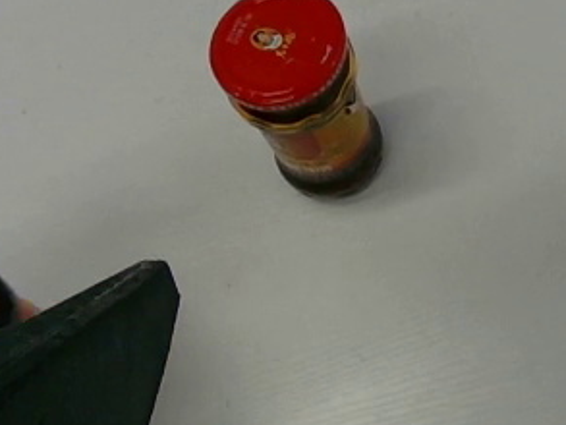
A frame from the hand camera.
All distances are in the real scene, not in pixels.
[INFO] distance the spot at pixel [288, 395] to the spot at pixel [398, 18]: 0.25 m
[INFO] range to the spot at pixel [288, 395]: 0.43 m
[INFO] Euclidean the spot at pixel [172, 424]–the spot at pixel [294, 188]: 0.15 m
